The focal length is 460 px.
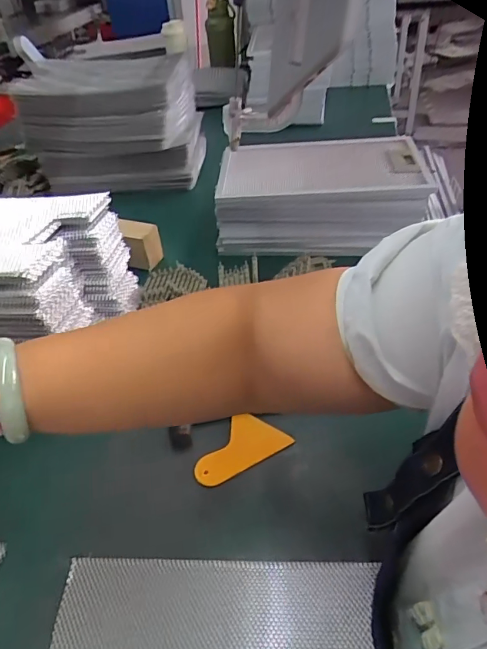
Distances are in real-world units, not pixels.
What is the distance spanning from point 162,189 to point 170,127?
12.7 cm

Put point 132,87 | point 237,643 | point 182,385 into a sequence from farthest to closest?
point 132,87, point 237,643, point 182,385

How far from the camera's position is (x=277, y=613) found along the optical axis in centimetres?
40.3

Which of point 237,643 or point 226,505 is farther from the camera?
point 226,505

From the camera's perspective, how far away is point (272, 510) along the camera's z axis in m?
0.468

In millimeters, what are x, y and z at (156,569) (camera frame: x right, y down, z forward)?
(-80, 227, 429)

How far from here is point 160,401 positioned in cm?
33.3

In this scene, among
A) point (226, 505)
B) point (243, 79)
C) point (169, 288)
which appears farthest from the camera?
point (243, 79)

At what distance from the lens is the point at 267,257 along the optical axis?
31.27 inches

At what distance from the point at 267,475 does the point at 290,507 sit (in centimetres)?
4.2

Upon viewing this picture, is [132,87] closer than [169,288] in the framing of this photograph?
No

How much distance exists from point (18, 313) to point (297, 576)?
36.9cm

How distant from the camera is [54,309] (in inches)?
19.17

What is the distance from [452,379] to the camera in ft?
0.854

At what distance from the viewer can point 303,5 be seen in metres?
0.348

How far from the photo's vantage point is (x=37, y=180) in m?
1.035

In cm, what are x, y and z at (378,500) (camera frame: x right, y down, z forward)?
(10.5, 13.7, 35.9)

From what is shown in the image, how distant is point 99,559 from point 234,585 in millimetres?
131

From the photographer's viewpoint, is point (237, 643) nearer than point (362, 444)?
Yes

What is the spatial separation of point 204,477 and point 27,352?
254 mm

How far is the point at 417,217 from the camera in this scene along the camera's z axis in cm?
74.0

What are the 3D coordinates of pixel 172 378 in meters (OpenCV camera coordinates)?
(-0.051, 0.039, 0.329)

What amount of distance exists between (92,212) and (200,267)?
318mm
